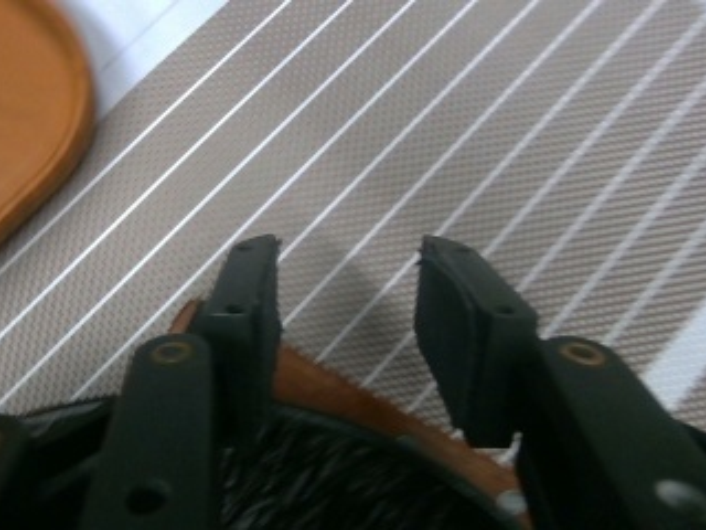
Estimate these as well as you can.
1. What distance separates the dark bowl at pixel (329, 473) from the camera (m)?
0.089
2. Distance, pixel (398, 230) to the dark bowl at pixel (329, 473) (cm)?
6.5
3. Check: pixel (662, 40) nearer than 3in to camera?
no
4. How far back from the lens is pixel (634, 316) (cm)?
13.2
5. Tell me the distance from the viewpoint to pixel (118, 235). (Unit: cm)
12.2
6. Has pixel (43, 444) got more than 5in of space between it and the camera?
no
